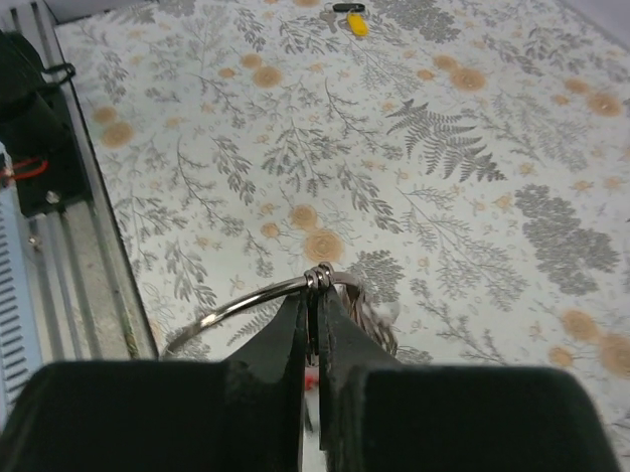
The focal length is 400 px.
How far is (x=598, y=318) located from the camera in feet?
1.189

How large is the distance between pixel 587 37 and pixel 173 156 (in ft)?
1.948

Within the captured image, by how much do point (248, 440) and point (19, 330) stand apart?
0.427 metres

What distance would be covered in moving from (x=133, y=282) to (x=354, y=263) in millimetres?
219

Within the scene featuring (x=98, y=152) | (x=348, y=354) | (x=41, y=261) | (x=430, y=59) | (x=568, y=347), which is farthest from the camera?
(x=430, y=59)

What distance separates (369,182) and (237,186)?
0.483 ft

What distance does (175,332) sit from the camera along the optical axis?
0.359 metres

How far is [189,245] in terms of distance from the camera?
40.3cm

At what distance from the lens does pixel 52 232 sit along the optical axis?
412 mm

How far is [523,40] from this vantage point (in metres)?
0.557

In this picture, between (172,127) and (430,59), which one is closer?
(172,127)

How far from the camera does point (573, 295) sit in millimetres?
373

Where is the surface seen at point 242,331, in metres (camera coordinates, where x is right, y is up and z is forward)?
(-0.067, -0.088, 0.360)

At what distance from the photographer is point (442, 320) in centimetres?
36.3

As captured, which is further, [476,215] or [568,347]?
[476,215]

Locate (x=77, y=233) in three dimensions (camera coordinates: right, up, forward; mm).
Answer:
(-249, 2, 412)

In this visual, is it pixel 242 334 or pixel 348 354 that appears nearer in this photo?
pixel 348 354

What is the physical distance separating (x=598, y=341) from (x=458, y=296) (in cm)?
12.9

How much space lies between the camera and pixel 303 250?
400mm

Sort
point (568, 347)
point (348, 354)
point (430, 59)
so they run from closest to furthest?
point (348, 354) → point (568, 347) → point (430, 59)

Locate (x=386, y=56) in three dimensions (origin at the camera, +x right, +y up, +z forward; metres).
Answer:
(0.099, 0.246, 0.541)

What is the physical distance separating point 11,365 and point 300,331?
0.376 m

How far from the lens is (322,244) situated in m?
0.403
